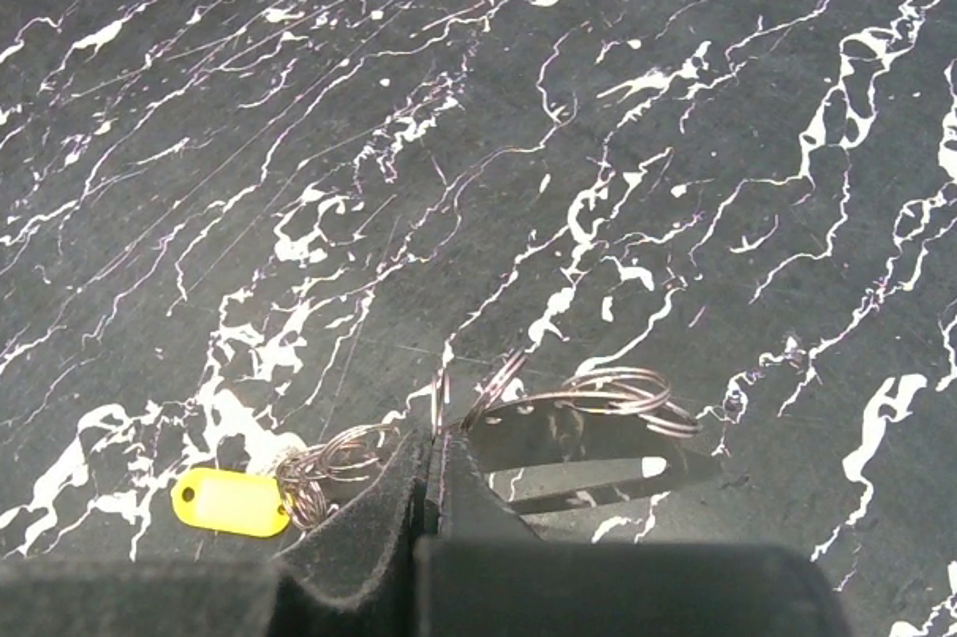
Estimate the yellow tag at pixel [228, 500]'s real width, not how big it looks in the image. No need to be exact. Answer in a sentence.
I'd say 2 cm.
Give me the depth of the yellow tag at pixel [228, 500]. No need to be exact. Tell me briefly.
26 cm.
